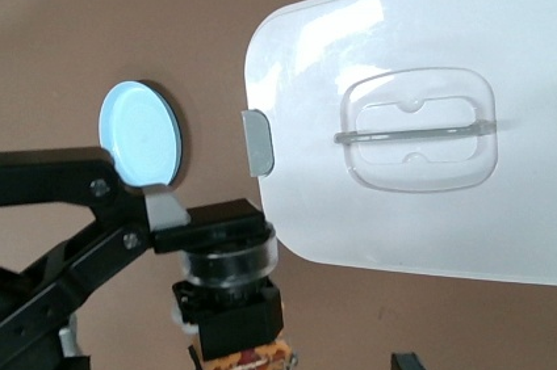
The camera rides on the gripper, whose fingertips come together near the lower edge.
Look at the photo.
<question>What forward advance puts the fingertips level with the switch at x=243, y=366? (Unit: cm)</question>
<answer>Roughly 6.6 centimeters</answer>
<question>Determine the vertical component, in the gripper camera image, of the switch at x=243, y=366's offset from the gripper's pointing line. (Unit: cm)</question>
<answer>Down by 3.5 centimeters</answer>
